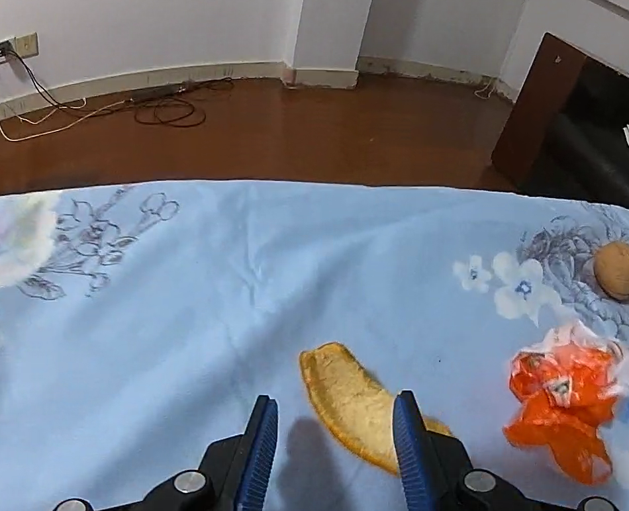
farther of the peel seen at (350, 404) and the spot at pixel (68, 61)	the spot at pixel (68, 61)
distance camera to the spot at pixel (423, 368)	16.2 cm
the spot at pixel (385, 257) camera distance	19.8 cm
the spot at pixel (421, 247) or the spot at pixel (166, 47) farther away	the spot at pixel (166, 47)
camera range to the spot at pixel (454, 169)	132.0 cm
